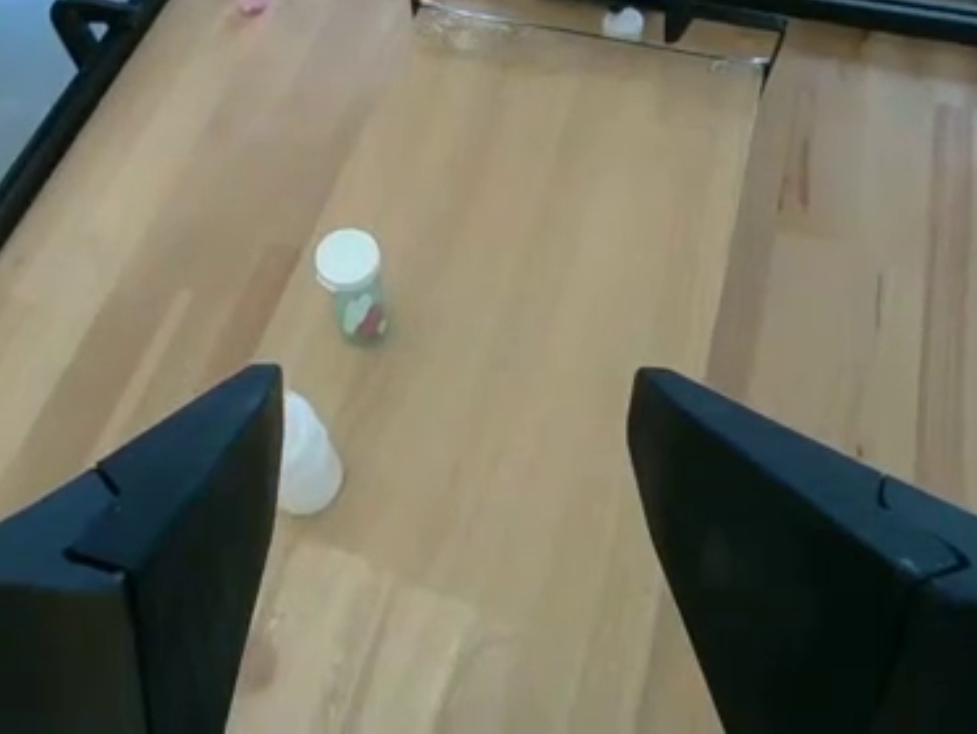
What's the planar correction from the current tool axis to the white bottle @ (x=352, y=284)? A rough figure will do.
Go 0.02 m left and 0.07 m down.

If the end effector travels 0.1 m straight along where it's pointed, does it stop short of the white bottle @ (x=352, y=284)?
yep

